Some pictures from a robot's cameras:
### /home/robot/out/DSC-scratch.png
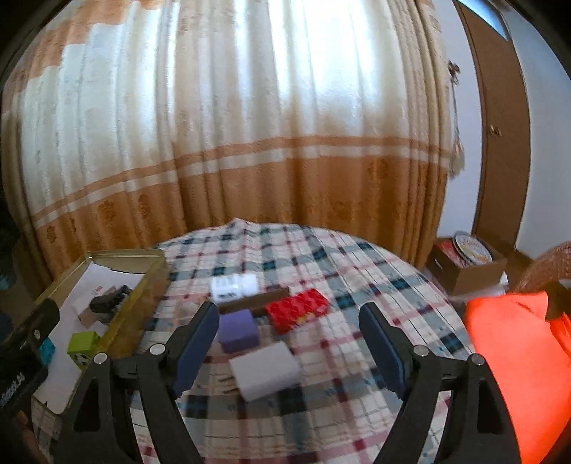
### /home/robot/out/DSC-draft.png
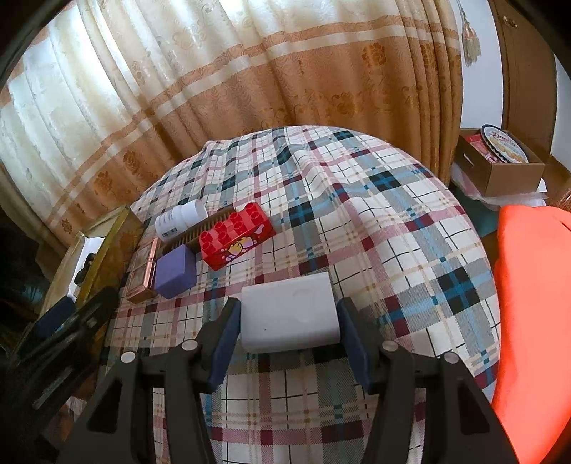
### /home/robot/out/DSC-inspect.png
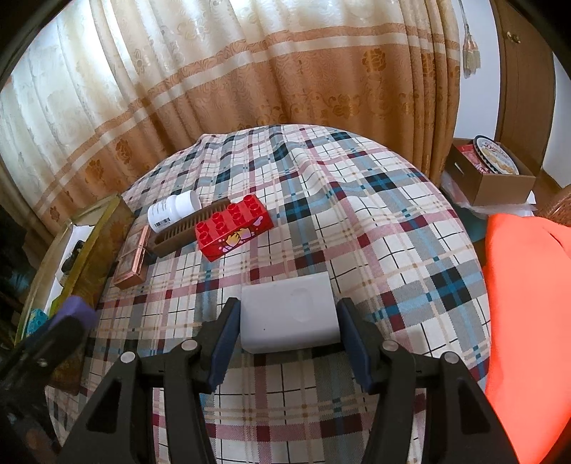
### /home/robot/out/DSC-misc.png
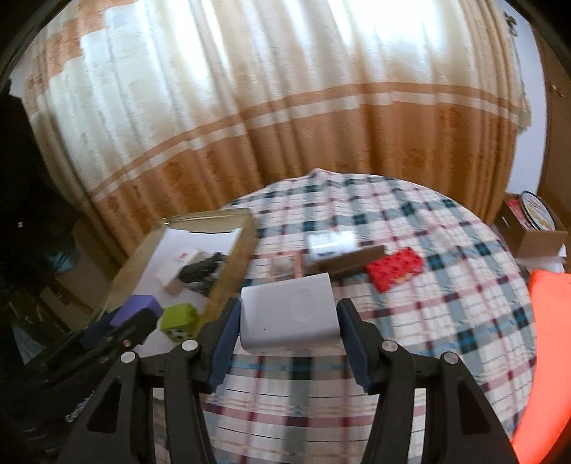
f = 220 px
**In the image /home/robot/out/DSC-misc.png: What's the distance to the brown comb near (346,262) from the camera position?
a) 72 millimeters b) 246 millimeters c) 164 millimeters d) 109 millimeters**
b

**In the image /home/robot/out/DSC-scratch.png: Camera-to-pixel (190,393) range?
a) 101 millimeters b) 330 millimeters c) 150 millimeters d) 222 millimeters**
c

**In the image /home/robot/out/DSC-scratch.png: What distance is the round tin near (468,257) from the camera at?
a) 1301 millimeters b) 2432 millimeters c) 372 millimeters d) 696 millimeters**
d

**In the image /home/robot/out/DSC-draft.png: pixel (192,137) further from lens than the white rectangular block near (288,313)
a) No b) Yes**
b

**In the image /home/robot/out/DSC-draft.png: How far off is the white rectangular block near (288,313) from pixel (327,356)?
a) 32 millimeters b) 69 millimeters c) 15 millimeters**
a

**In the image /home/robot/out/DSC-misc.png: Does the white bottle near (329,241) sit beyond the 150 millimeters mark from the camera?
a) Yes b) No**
a

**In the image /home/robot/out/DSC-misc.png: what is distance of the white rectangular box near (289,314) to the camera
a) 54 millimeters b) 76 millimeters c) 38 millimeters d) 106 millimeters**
d

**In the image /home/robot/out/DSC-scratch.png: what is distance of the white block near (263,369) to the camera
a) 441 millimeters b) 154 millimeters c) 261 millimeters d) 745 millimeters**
b

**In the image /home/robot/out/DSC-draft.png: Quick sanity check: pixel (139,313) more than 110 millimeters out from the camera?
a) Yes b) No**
a

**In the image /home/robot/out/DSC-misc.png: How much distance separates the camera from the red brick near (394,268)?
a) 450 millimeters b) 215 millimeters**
b

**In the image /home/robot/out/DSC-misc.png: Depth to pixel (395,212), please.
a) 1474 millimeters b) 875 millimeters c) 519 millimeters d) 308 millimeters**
d

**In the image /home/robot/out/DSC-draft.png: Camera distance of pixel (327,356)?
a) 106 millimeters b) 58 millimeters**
a

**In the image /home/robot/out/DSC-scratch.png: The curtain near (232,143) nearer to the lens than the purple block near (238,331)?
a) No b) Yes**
a

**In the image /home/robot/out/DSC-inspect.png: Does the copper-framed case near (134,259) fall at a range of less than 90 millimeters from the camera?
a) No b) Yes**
a

